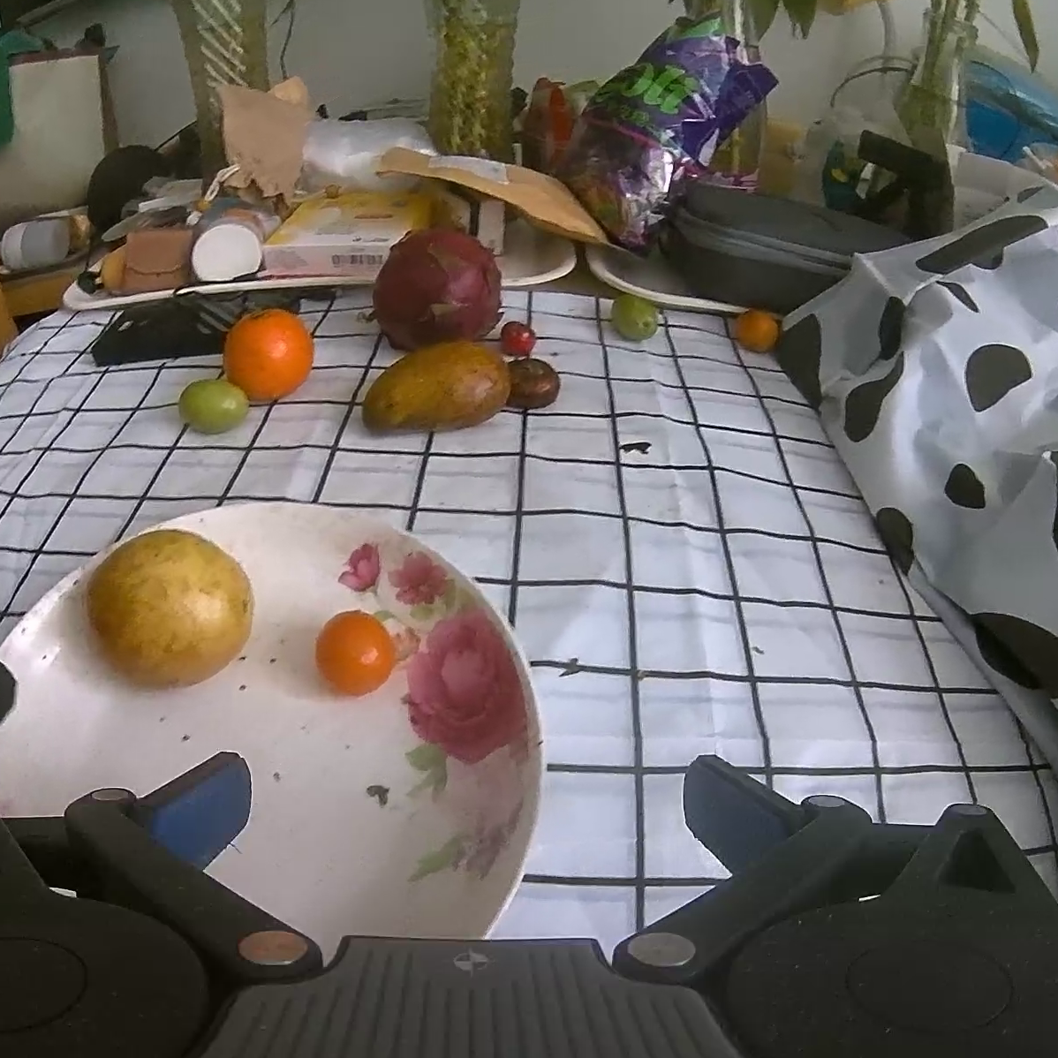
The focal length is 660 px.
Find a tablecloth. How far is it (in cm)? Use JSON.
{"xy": [699, 604], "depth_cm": 25.4}
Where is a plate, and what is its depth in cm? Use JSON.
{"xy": [479, 834], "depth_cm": 18.3}
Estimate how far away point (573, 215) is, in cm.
40.9
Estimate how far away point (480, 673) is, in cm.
21.2
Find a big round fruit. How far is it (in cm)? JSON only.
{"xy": [170, 608], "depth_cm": 19.3}
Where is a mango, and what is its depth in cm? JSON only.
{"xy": [436, 388], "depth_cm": 30.4}
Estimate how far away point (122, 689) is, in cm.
22.3
